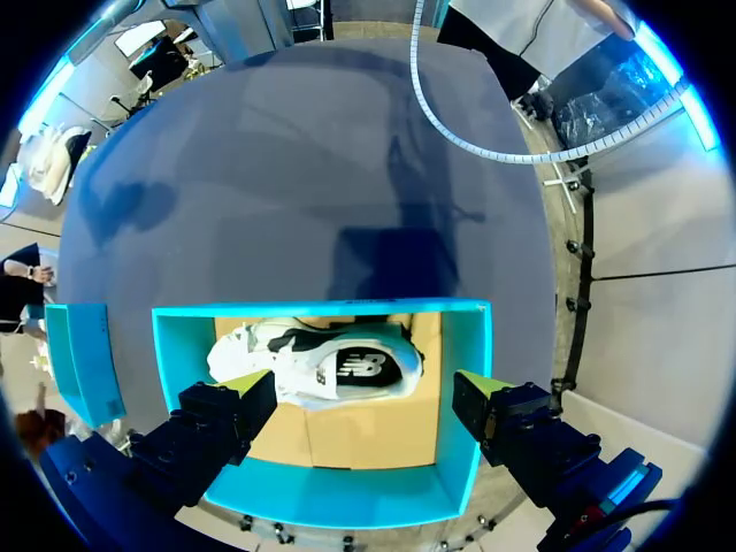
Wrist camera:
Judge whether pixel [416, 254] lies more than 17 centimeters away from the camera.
yes
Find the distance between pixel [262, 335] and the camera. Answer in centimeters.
Its depth is about 28.5 centimeters.
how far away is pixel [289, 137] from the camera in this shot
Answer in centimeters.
Roughly 36.2 centimeters.
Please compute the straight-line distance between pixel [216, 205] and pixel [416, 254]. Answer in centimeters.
I'd say 35.0 centimeters.
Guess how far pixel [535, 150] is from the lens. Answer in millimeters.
The depth is 1169 millimeters.
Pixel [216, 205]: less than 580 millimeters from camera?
yes
